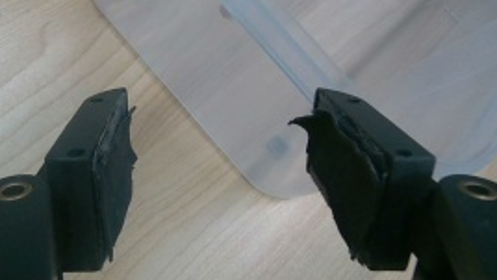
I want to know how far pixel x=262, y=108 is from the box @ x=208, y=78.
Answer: Close to 3.0 cm.
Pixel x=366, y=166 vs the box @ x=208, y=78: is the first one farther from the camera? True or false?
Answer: False.
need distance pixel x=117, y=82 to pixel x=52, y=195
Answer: It's about 13.9 cm.
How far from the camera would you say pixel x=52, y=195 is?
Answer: Roughly 7.4 cm.
